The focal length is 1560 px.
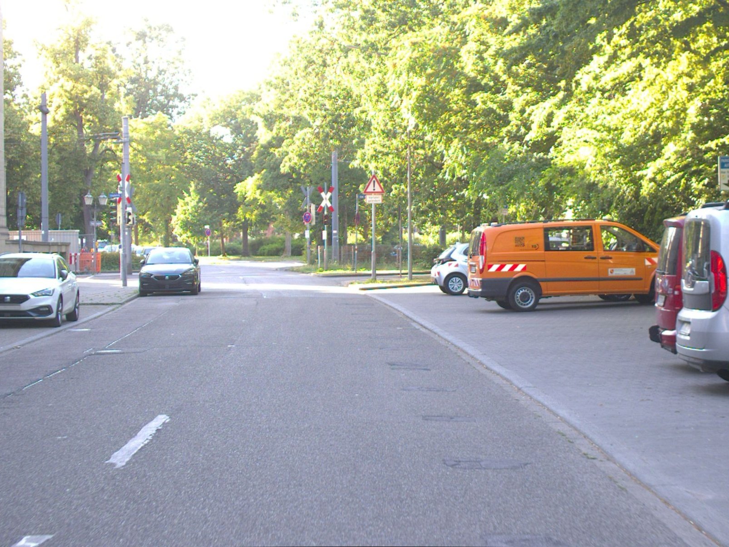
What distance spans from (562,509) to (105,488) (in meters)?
2.86

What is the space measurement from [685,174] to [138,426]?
2509cm

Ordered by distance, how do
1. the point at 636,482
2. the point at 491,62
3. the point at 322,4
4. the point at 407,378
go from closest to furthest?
the point at 636,482, the point at 407,378, the point at 491,62, the point at 322,4

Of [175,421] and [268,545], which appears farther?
[175,421]

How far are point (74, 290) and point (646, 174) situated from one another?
14.8 m

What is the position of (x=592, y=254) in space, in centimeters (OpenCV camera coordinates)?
(497, -41, 3415)

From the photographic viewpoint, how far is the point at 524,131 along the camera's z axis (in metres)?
44.8

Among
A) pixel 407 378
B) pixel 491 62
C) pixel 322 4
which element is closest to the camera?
pixel 407 378

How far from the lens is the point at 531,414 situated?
14.2 metres

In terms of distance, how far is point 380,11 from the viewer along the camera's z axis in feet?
183

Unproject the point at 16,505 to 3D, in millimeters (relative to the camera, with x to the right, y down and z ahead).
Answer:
(-2056, 1357, 9210)

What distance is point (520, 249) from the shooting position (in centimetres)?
3404

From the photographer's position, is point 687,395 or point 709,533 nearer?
point 709,533

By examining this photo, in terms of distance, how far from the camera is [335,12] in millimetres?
66500

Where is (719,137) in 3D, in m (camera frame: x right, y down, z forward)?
(8.03, -3.05, 35.32)

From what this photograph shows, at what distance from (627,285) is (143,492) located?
25681 millimetres

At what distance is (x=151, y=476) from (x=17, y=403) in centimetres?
583

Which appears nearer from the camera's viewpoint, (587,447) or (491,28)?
(587,447)

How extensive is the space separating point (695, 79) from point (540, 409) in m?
16.4

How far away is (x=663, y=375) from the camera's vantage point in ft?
57.8

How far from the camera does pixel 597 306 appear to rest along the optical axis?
33.9 metres

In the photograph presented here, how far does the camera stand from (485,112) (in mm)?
46770

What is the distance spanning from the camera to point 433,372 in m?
18.9
